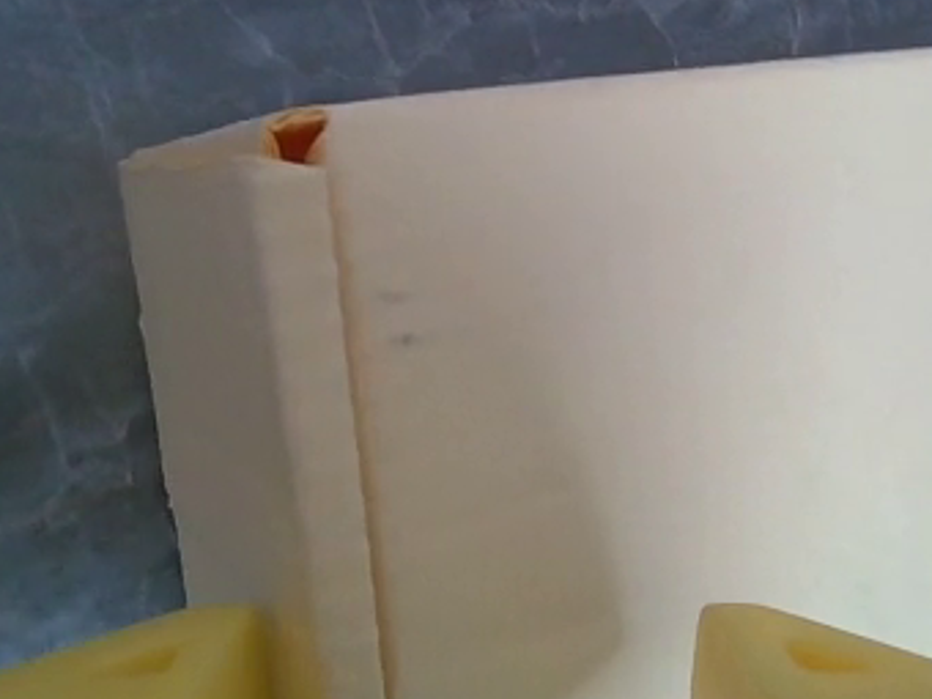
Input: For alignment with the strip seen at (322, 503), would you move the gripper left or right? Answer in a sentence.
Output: I'd say left.
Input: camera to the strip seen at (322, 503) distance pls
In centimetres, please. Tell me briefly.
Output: Approximately 8.5 centimeters.
